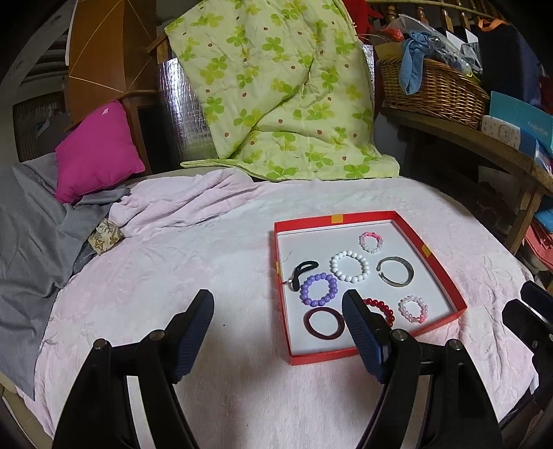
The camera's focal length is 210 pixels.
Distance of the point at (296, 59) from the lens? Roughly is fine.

650 millimetres from the camera.

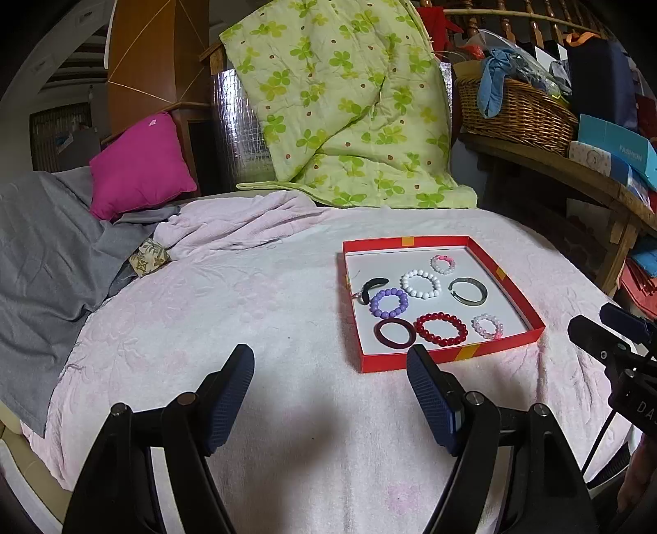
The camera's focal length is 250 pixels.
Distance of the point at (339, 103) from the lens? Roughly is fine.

750 millimetres from the camera.

